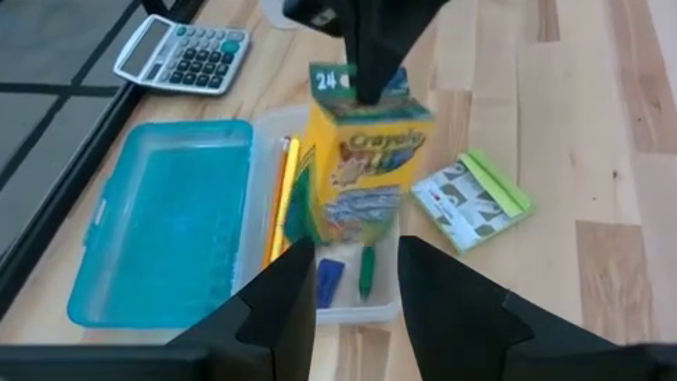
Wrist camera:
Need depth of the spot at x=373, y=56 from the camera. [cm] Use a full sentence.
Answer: The distance from the camera to the spot at x=373, y=56 comes out to 26.0 cm.
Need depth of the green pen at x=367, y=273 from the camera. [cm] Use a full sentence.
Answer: The distance from the camera to the green pen at x=367, y=273 comes out to 36.3 cm.
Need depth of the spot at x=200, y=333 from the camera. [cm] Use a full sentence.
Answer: The distance from the camera to the spot at x=200, y=333 comes out to 6.2 cm.
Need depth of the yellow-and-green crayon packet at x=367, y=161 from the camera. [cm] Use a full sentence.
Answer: The distance from the camera to the yellow-and-green crayon packet at x=367, y=161 comes out to 28.2 cm.
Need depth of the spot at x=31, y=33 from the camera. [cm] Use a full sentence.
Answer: The distance from the camera to the spot at x=31, y=33 comes out to 269.1 cm.
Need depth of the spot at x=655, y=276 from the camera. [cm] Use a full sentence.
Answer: The distance from the camera to the spot at x=655, y=276 comes out to 34.3 cm.
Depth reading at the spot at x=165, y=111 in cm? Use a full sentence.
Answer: The estimated depth of the spot at x=165, y=111 from the camera is 54.1 cm.
